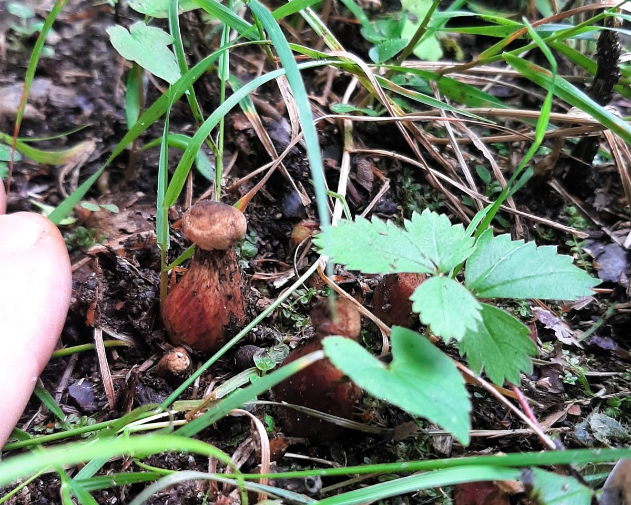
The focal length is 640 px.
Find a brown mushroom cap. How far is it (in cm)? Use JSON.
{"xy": [214, 225], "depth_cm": 14.0}
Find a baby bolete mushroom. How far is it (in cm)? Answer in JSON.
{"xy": [207, 280], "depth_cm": 15.1}
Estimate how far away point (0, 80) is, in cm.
20.6
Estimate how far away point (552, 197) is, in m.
0.205
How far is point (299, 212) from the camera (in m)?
0.193
